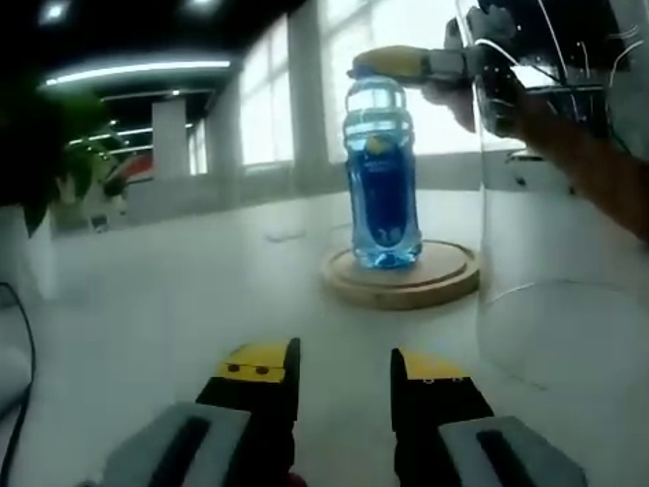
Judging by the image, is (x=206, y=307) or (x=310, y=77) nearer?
(x=206, y=307)

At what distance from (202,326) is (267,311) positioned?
6.3cm

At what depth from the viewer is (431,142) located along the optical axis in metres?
1.52

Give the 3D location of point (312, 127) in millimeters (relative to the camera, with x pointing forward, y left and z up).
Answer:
(2607, 127, 1093)

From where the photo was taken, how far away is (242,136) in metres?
4.32

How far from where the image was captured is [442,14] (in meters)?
1.19

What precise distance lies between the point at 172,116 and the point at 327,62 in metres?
4.00

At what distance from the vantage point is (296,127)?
2.89 meters

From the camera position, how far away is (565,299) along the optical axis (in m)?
0.18

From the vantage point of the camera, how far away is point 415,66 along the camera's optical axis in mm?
222

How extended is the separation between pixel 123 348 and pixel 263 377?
0.20 meters

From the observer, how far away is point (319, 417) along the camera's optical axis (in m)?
0.13

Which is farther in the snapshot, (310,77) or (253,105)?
(253,105)

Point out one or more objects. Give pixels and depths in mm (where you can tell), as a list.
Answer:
- glass cover (576,132)
- Mizone bottle (382,180): 249 mm

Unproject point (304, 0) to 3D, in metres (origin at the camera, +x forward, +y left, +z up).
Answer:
(2.312, 0.301, 2.561)

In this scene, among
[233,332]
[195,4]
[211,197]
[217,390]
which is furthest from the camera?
[195,4]

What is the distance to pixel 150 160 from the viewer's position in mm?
4652

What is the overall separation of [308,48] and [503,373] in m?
3.05
